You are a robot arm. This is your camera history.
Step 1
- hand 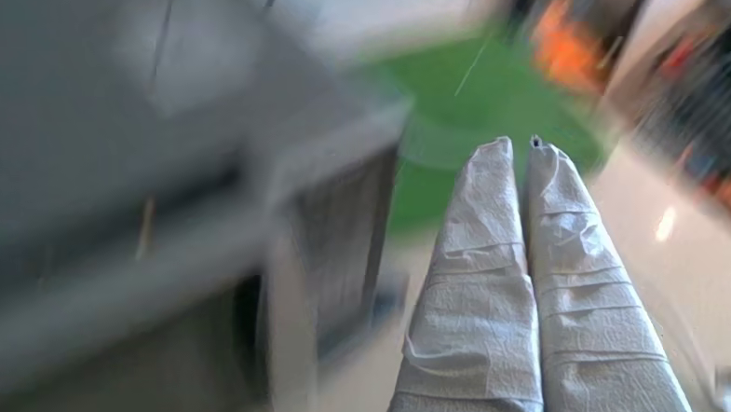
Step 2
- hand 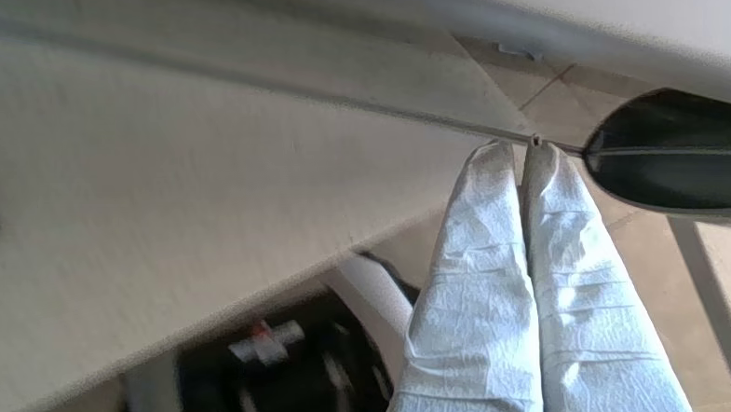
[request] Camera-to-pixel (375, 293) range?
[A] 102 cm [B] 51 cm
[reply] [A]
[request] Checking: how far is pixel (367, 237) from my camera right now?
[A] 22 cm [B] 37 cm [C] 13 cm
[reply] [B]
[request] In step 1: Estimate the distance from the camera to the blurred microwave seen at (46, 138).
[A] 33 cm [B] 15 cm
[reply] [A]
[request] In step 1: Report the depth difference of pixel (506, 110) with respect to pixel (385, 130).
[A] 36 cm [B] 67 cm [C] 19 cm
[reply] [A]
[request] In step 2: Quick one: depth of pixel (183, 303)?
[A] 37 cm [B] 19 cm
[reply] [A]
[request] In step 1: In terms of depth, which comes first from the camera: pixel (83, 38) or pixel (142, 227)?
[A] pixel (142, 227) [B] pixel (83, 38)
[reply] [A]
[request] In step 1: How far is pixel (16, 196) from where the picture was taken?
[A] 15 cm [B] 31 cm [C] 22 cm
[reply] [B]
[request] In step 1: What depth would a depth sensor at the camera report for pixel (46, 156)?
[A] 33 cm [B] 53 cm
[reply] [A]
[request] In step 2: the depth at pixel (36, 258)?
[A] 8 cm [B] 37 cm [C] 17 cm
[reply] [B]
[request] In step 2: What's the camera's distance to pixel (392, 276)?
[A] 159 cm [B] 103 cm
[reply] [B]
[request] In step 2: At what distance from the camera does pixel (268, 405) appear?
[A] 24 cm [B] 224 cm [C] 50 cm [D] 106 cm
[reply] [D]
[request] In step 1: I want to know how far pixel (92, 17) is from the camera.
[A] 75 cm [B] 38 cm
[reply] [B]
